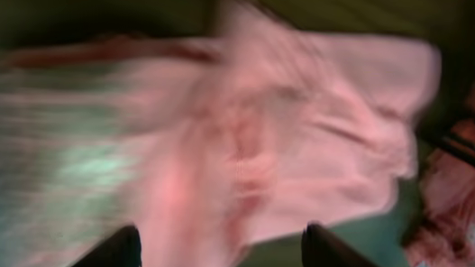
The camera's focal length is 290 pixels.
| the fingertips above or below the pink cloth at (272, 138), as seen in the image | Below. |
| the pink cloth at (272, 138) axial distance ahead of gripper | 17.3 cm. |
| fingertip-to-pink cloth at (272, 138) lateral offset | 4.7 cm right. |
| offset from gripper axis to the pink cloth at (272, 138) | 4.7 cm right and 5.1 cm down. |
